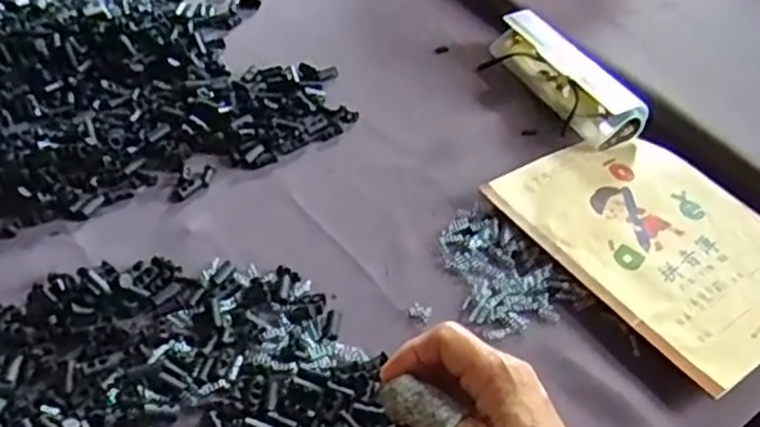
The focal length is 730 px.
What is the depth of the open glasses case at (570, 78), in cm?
58.2
